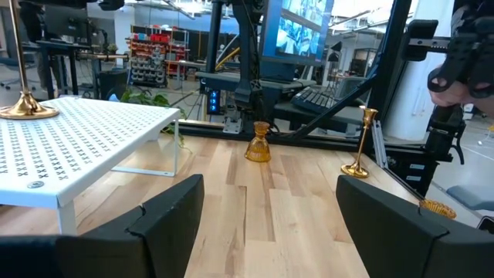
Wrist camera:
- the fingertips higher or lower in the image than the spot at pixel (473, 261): higher
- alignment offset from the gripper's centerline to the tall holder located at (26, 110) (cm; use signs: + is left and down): (34, 3)
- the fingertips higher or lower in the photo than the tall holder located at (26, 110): lower
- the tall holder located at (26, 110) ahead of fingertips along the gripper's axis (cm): 26
